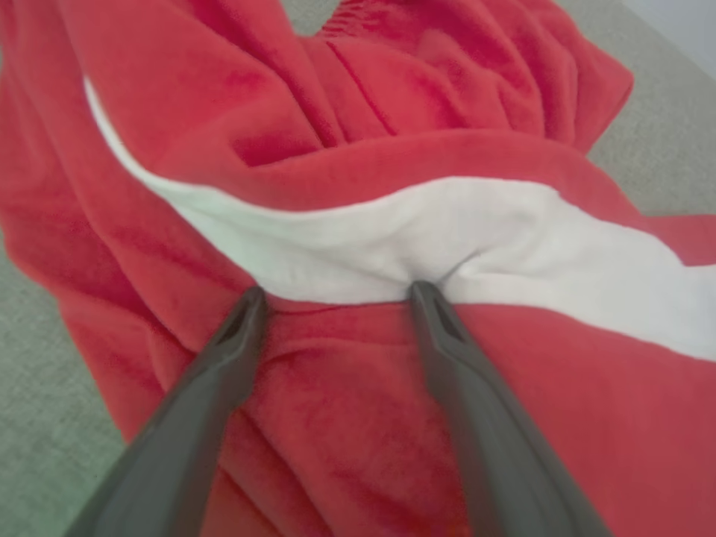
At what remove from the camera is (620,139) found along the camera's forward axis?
0.152 m

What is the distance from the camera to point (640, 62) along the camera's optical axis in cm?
17.7

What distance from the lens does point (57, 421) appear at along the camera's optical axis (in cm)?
7.9

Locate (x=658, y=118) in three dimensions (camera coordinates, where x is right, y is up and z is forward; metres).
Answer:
(0.133, 0.067, 0.163)

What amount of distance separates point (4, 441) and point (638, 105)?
0.252 meters

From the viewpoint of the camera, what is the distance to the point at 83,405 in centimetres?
8.2

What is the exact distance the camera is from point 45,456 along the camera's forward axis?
0.076m

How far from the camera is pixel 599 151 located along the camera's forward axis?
14.7 cm

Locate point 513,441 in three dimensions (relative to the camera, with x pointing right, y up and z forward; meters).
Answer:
(0.028, -0.031, 0.064)

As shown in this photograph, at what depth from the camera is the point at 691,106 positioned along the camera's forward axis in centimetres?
17.5

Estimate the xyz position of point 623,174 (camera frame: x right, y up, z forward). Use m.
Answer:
(0.104, 0.037, 0.146)

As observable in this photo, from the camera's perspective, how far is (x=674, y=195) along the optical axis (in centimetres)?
14.8

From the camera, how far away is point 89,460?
78 mm
